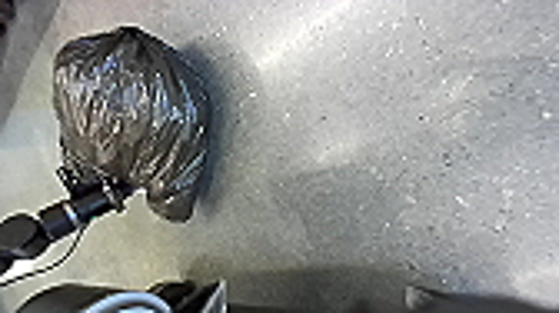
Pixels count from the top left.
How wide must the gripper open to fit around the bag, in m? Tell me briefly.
Roughly 0.228 m.
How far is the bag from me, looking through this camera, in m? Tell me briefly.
Approximately 0.454 m.
